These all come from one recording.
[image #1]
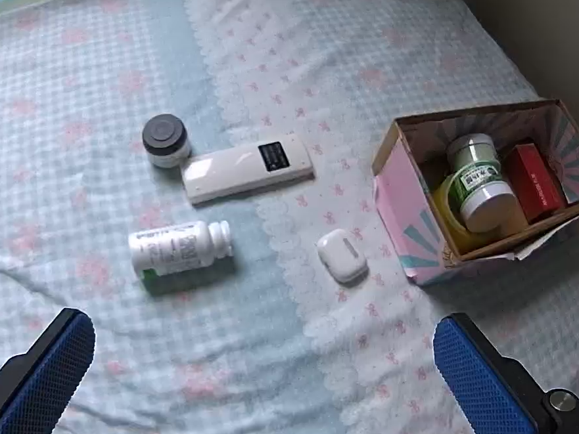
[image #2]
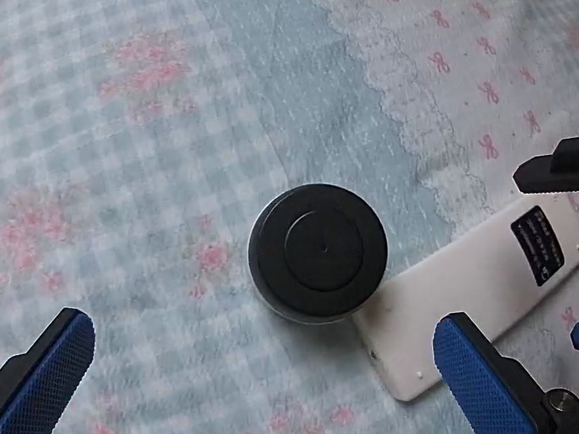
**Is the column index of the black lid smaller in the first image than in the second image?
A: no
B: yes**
B

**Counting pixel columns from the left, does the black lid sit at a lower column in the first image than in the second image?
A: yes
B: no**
A

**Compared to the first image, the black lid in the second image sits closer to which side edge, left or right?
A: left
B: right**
B

